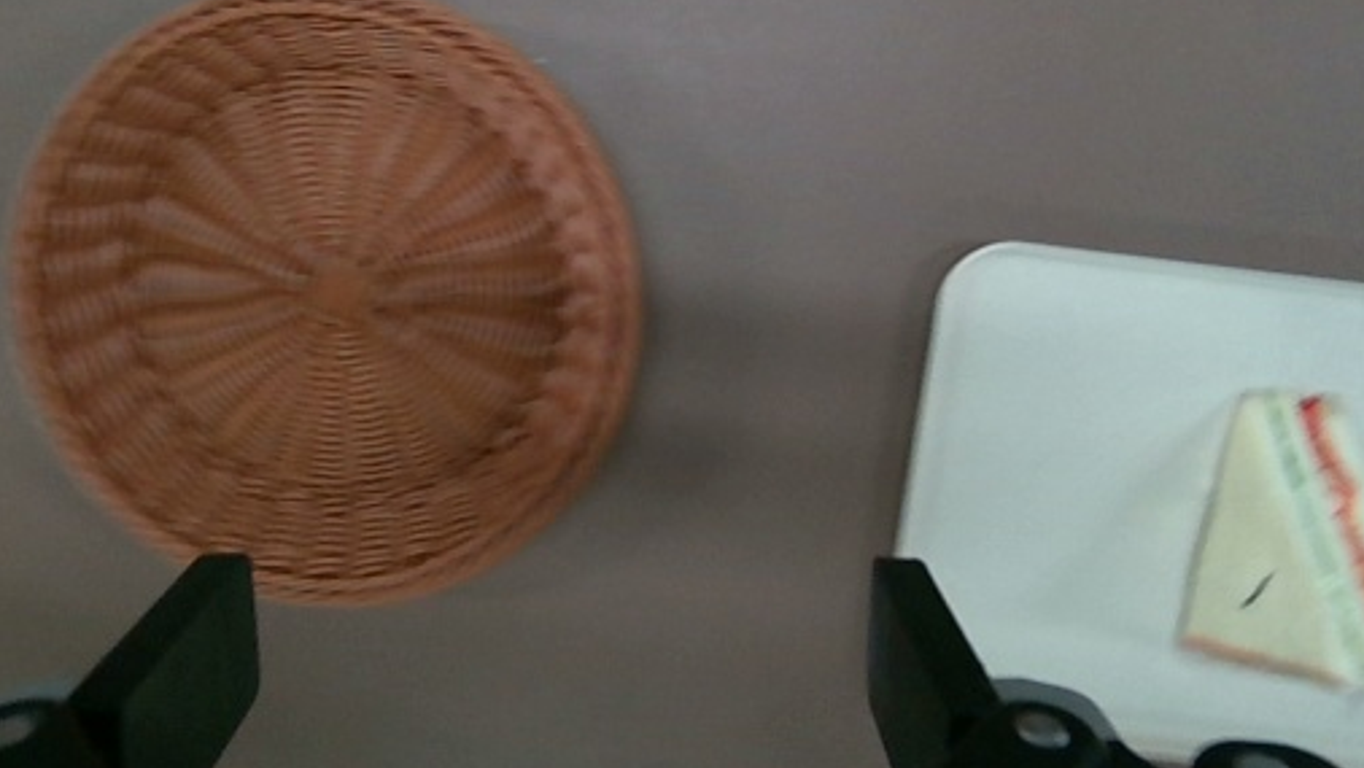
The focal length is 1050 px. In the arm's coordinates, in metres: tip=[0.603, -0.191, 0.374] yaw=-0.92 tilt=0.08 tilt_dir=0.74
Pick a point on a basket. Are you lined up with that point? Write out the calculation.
Basket: at (327, 286)
Going straight down, the gripper lands at: (623, 288)
Gap right in the image ≈ -0.150 m
Gap up in the image ≈ -0.004 m
Image right, in the arm's axes = (cos(yaw), sin(yaw)) = (cos(-0.92), sin(-0.92)) = (0.606, -0.796)
Image up, in the arm's axes = (-sin(yaw), cos(yaw)) = (0.796, 0.606)
Move = gap right × image right + gap up × image up = -0.150 × (0.606, -0.796) + (-0.004) × (0.796, 0.606) = (-0.094, 0.117) m
Target = tip + move = (0.603, -0.191) + (-0.094, 0.117) = (0.509, -0.074) m
Length of the move = √((-0.094)² + 0.117²) = 0.150 m
Lined up (within 0.02 m)? 0.150 ≥ 0.02, so no
